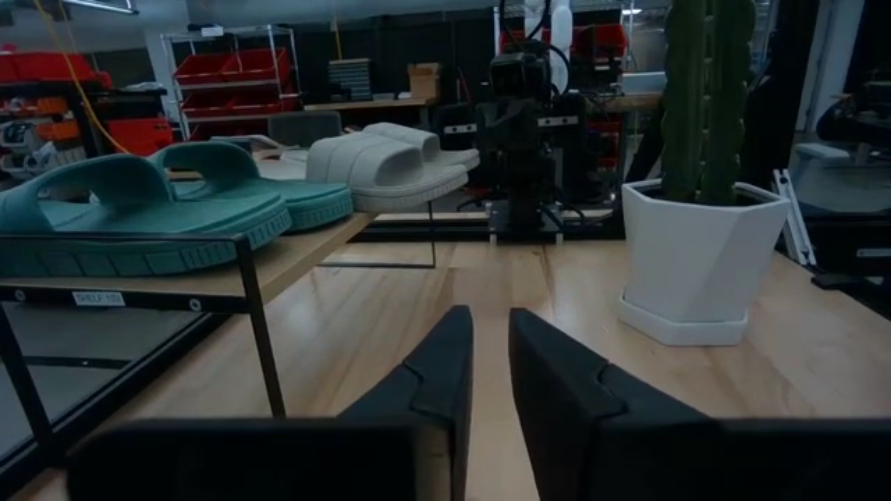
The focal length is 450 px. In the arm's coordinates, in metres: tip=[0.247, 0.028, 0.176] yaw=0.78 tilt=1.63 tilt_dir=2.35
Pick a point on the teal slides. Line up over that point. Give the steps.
Teal slides: at (139, 209)
Going straight down, the gripper lands: below the picture
Offset right in the picture: about -0.252 m
Offset up in the picture: about 0.243 m
Picture right, in the arm's axes = (cos(yaw), sin(yaw)) = (cos(0.78), sin(0.78)) = (0.711, 0.703)
Picture up, in the arm's axes = (-sin(yaw), cos(yaw)) = (-0.703, 0.711)
Move = offset right * picture right + offset up * picture up = -0.252 * (0.711, 0.703) + 0.243 * (-0.703, 0.711) = (-0.350, -0.004) m
Goal = tip + move = (0.247, 0.028) + (-0.350, -0.004) = (-0.103, 0.024) m
Distance to move = sqrt((-0.350)^2 + (-0.004)^2) = 0.350 m
Lined up to begin with (within 0.02 m)? 0.350 >= 0.02, so no
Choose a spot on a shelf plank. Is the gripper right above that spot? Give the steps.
Shelf plank: at (313, 244)
Going straight down, the gripper lands: below the picture
Offset right in the picture: about -0.111 m
Offset up in the picture: about 0.220 m
Picture right, in the arm's axes = (cos(yaw), sin(yaw)) = (cos(0.78), sin(0.78)) = (0.711, 0.703)
Picture up, in the arm's axes = (-sin(yaw), cos(yaw)) = (-0.703, 0.711)
Move = offset right * picture right + offset up * picture up = -0.111 * (0.711, 0.703) + 0.220 * (-0.703, 0.711) = (-0.234, 0.078) m
Goal = tip + move = (0.247, 0.028) + (-0.234, 0.078) = (0.013, 0.106) m
Distance to move = sqrt((-0.234)^2 + 0.078^2) = 0.247 m
Lined up (within 0.02 m)? 0.247 >= 0.02, so no
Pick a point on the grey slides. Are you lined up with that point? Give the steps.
Grey slides: at (390, 157)
Going straight down, the gripper lands: below the picture
Offset right in the picture: about -0.068 m
Offset up in the picture: about 0.357 m
Picture right, in the arm's axes = (cos(yaw), sin(yaw)) = (cos(0.78), sin(0.78)) = (0.711, 0.703)
Picture up, in the arm's axes = (-sin(yaw), cos(yaw)) = (-0.703, 0.711)
Move = offset right * picture right + offset up * picture up = -0.068 * (0.711, 0.703) + 0.357 * (-0.703, 0.711) = (-0.299, 0.206) m
Goal = tip + move = (0.247, 0.028) + (-0.299, 0.206) = (-0.052, 0.234) m
Distance to move = sqrt((-0.299)^2 + 0.206^2) = 0.363 m
Lined up (within 0.02 m)? 0.363 >= 0.02, so no
